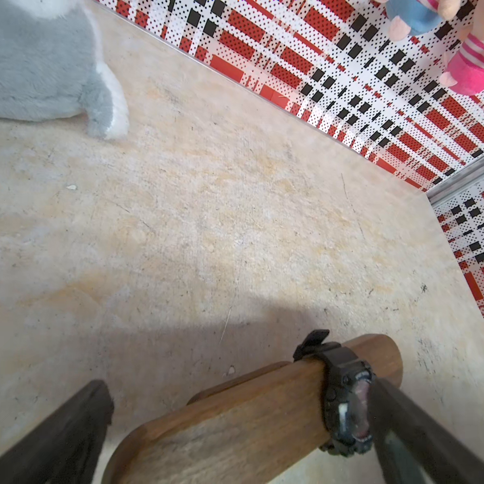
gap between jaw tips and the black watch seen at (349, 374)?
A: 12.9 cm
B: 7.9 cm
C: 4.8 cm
A
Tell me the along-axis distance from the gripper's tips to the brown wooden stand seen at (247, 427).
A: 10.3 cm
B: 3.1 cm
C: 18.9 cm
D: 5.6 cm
B
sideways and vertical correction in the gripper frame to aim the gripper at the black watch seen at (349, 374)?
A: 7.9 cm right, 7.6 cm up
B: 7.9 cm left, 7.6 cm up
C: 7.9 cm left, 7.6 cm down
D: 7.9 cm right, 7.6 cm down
D
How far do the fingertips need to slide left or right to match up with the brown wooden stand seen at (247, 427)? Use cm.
0.6 cm right.
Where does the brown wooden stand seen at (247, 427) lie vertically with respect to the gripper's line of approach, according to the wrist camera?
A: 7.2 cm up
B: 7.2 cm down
B
